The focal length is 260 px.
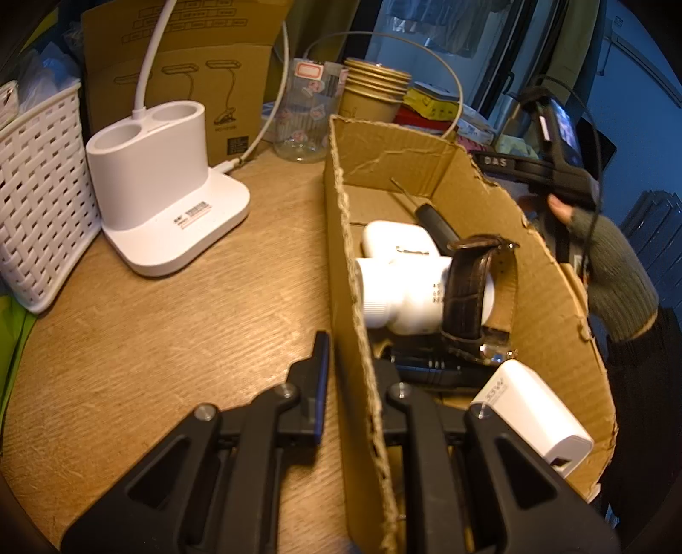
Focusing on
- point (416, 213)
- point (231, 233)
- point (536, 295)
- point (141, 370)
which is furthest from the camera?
point (416, 213)

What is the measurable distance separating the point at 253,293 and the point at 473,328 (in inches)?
4.52

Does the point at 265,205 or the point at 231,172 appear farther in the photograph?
the point at 231,172

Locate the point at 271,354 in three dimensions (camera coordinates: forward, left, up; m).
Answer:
(0.123, 0.034, -0.040)

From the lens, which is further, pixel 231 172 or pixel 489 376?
pixel 231 172

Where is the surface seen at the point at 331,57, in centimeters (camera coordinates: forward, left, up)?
(29.6, 1.2, 33.1)

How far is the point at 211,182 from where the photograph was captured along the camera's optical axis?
177mm

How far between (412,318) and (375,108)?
0.216m

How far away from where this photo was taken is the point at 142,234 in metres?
0.132

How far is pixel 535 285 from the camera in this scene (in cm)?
12.6

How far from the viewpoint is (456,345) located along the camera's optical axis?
0.109 meters

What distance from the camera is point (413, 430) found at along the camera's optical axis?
0.061 metres

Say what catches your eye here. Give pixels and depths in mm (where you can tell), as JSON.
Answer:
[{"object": "torn cardboard box", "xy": [354, 298], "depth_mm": 74}, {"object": "white charger", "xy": [533, 413], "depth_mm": 71}, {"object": "white basket", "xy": [38, 196]}, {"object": "screwdriver", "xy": [434, 222], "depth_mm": 175}, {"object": "brown leather watch", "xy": [469, 289], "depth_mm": 102}, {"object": "white case", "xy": [396, 243], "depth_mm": 160}]

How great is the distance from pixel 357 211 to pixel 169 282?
5.80 inches

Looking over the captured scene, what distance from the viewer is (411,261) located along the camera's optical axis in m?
0.124

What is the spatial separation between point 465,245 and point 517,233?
0.071 meters

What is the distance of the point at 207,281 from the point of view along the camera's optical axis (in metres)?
0.140

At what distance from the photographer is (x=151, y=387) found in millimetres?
94
